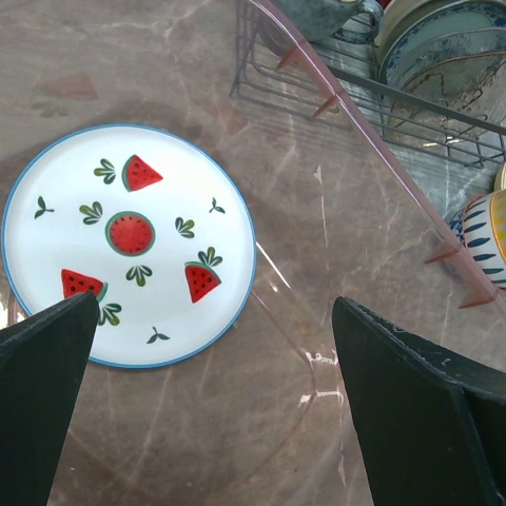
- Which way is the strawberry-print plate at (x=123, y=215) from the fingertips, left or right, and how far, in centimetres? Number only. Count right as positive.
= -8.6
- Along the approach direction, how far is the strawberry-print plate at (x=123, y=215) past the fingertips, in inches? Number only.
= 6.5
